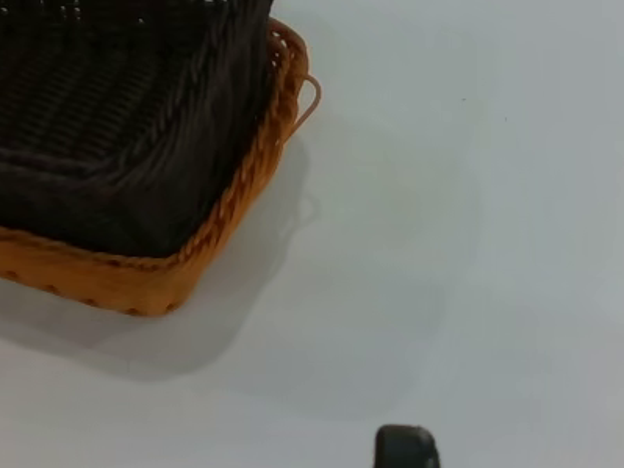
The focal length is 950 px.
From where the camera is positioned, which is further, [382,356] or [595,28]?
[595,28]

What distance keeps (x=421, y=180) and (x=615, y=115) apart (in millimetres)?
152

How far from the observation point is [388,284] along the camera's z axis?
564mm

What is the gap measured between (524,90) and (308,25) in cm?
16.0

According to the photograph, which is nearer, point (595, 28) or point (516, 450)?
point (516, 450)

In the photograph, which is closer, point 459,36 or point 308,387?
point 308,387

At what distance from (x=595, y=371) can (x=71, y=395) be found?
11.48 inches

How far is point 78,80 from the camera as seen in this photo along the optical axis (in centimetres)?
62.8

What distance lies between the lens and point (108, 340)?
0.532 m

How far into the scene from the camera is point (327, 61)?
0.666 m

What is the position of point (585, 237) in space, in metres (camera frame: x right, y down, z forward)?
(0.170, 0.002, 0.595)

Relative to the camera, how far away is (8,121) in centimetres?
60.4

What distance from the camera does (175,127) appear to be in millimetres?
429

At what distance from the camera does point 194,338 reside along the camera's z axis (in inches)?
21.08

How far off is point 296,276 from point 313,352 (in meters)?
0.052

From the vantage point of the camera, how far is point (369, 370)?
53.1cm

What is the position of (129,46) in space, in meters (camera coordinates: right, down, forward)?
(-0.123, -0.126, 0.640)

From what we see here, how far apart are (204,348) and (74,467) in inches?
3.65

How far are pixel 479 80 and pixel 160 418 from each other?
0.325 metres

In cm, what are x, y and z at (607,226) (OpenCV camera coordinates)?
(18.5, -0.5, 60.0)

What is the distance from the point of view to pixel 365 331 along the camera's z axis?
54.4 cm
